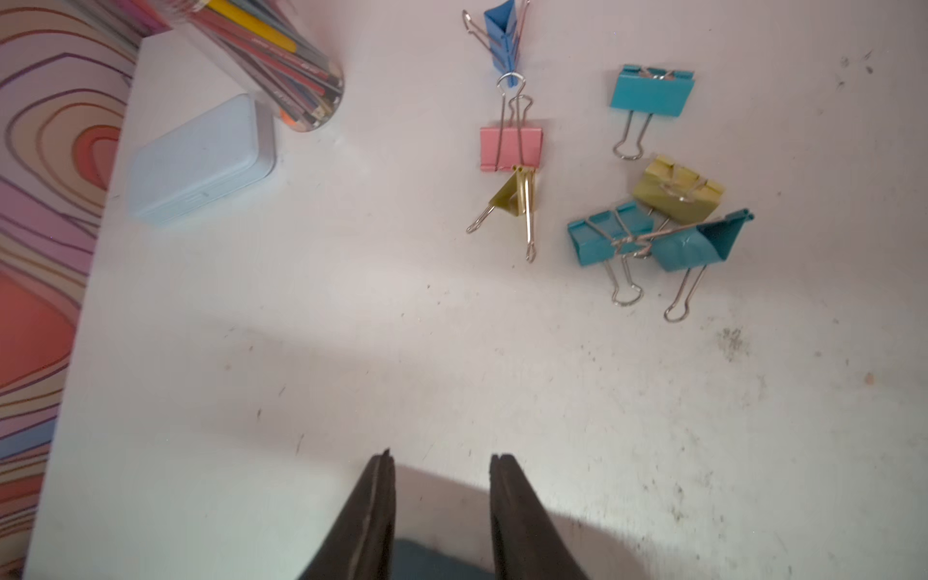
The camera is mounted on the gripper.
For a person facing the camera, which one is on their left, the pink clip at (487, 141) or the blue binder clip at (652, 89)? the blue binder clip
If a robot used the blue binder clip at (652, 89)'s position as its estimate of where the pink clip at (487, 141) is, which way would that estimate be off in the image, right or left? right
